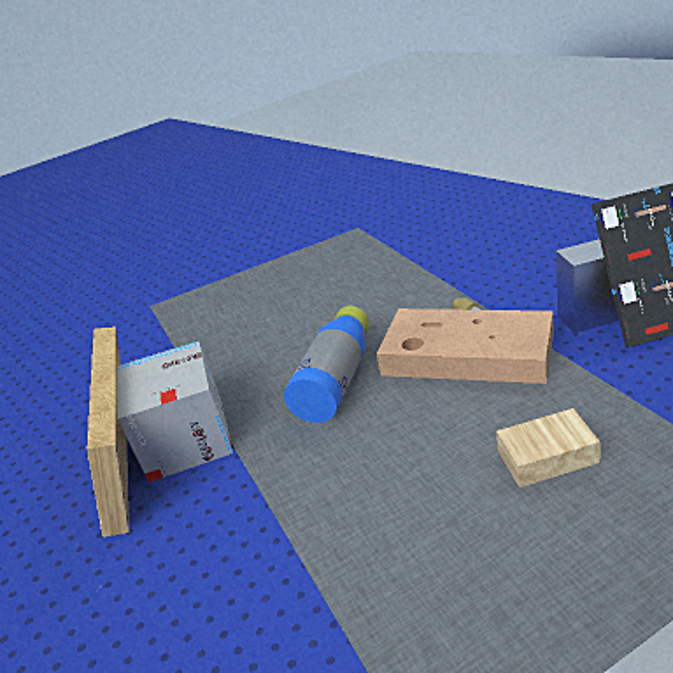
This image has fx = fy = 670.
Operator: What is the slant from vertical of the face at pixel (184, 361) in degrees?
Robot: approx. 90°
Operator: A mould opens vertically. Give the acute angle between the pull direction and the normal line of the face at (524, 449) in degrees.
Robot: approx. 0°
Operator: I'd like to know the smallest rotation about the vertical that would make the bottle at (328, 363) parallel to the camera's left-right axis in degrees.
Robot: approx. 72°
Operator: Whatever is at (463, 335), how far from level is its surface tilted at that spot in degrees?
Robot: approx. 0°
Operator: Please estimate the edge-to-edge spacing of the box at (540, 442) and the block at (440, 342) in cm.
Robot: approx. 5.6 centimetres
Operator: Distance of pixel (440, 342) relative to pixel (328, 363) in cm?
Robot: approx. 9.4 centimetres
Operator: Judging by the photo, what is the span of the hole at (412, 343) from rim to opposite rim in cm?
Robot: approx. 1.8 centimetres
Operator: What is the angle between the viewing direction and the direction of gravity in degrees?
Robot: approx. 58°
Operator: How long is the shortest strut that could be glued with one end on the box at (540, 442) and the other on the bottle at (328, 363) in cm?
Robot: approx. 12.4 centimetres
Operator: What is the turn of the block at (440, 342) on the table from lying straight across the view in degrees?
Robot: approx. 20°
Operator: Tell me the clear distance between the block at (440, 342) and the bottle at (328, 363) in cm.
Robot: approx. 1.5 centimetres
